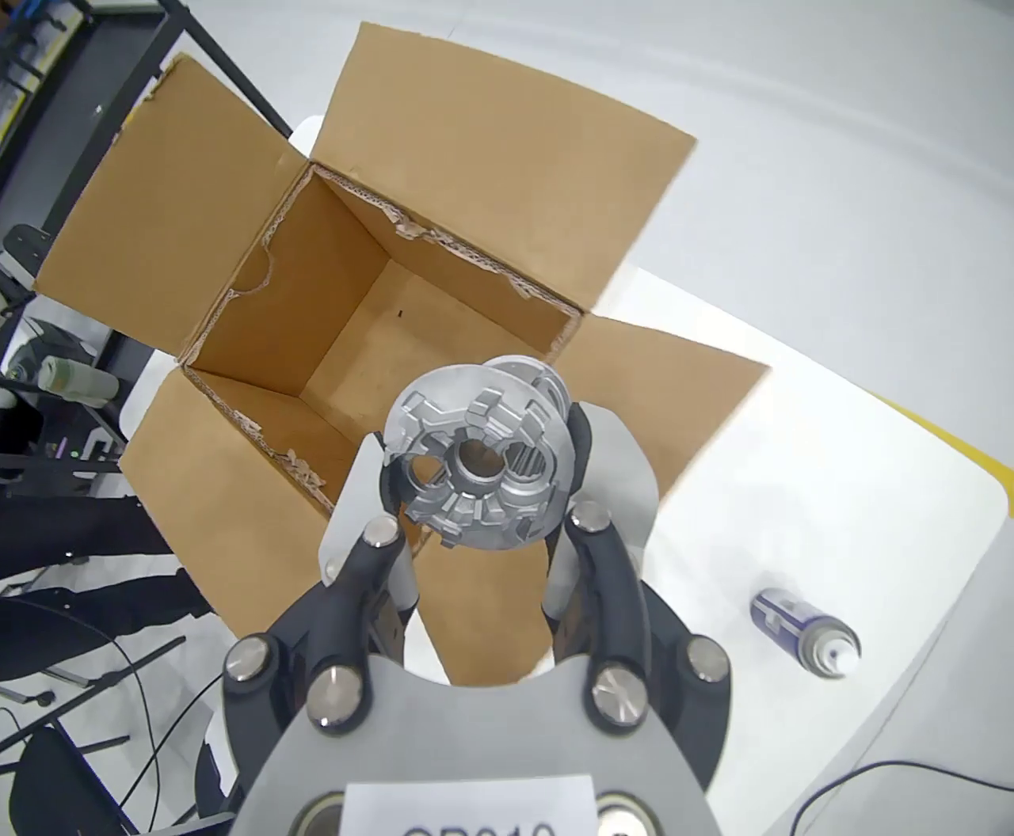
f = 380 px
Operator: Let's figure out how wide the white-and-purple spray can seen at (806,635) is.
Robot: 0.040 metres.
